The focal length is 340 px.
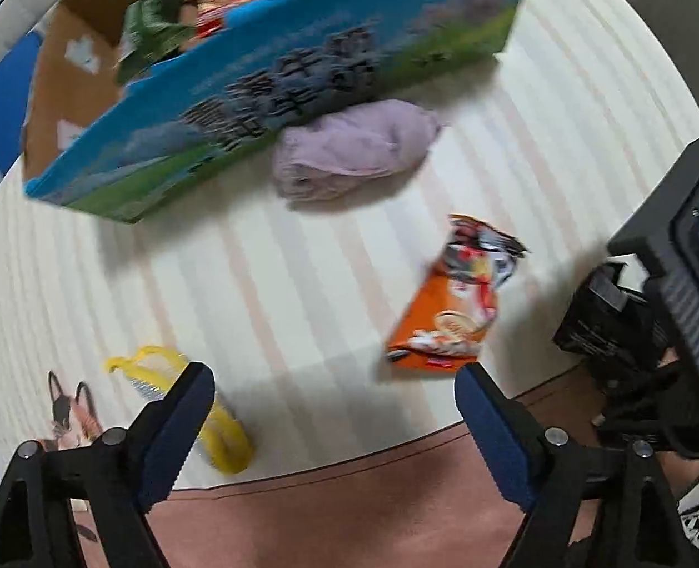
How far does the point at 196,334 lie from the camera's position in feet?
0.745

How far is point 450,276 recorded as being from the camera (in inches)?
6.57

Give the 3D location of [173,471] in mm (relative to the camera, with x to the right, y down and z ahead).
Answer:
(-44, 48, 69)

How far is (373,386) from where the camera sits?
0.210 meters

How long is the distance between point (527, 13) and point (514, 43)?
0.048 metres

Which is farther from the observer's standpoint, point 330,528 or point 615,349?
point 330,528

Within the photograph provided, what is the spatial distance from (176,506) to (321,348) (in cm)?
20.7

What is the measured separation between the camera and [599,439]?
0.183m

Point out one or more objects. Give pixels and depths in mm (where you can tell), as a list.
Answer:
- yellow packet (219, 427): 200 mm
- orange snack bag (458, 298): 164 mm
- open cardboard box (330, 59): 157 mm
- lilac folded cloth (353, 149): 186 mm
- striped white cloth (219, 282): 225 mm
- blue mat (2, 104)

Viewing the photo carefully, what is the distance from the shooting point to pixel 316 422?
214 mm

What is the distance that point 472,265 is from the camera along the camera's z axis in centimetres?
16.5

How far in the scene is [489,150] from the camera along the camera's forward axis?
201 millimetres

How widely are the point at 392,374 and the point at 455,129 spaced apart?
0.165m

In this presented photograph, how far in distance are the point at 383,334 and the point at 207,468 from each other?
0.174 meters

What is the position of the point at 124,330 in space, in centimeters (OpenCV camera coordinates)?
(-18.4, 4.1, 23.7)

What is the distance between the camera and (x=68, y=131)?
0.172 meters
